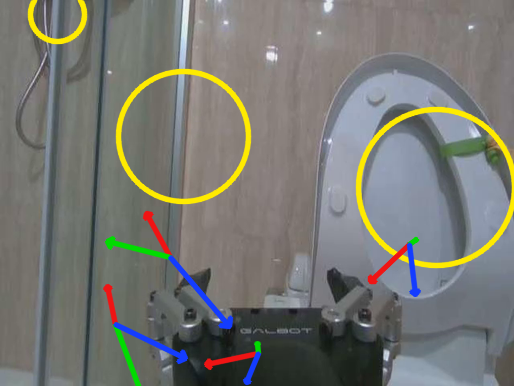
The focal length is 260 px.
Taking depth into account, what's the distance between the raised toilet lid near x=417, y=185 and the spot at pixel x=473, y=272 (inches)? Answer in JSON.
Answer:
{"estimate_in": 6.5}
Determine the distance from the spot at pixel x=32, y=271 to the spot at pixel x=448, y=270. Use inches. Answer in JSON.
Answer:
{"estimate_in": 48.8}
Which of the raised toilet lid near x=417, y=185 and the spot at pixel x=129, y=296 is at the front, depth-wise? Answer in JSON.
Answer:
{"estimate": "raised toilet lid near x=417, y=185"}
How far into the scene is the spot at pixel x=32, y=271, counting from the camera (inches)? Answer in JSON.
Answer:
{"estimate_in": 35.3}
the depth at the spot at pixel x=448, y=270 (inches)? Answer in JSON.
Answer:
{"estimate_in": 20.5}
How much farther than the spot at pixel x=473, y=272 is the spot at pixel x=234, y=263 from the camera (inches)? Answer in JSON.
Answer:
{"estimate_in": 16.8}
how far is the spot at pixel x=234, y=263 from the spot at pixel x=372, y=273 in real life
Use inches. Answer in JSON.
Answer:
{"estimate_in": 20.3}
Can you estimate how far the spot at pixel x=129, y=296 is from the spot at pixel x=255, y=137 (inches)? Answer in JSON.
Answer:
{"estimate_in": 22.9}
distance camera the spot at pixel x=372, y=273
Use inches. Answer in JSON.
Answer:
{"estimate_in": 19.8}
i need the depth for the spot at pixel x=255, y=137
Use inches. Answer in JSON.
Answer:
{"estimate_in": 36.1}
